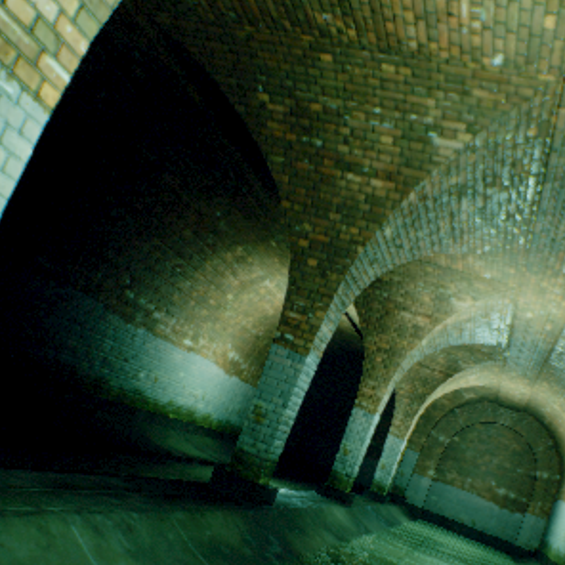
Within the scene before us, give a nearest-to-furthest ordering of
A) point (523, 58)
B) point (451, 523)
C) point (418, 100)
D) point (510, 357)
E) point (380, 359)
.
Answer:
point (523, 58)
point (418, 100)
point (380, 359)
point (510, 357)
point (451, 523)

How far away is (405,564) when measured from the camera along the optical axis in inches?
378

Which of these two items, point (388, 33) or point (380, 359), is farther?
point (380, 359)

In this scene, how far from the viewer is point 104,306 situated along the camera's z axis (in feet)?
37.8

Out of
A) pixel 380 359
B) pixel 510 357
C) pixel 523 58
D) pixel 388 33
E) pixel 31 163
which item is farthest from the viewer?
pixel 510 357

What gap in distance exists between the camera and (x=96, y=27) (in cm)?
313

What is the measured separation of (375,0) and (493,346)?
390 inches

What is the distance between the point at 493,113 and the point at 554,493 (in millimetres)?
16608

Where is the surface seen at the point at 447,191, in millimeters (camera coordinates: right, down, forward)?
(1826, -922, 6891)

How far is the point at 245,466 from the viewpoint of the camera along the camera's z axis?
683cm

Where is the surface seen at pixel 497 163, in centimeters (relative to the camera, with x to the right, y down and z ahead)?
(221, -115, 647)

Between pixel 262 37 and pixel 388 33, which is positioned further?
pixel 262 37

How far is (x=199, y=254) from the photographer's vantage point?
42.4 ft

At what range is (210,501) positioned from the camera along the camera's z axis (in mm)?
5801

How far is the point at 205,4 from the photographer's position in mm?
6370

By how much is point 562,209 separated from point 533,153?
3.06 ft

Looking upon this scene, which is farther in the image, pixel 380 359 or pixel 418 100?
pixel 380 359

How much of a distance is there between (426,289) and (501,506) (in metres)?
12.1

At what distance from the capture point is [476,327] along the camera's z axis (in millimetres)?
11875

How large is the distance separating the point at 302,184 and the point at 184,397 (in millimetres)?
9113

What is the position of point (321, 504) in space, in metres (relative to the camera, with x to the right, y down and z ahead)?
(0.64, 3.63, 9.38)

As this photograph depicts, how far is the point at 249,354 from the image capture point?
1751 centimetres

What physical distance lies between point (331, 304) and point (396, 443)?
396 inches
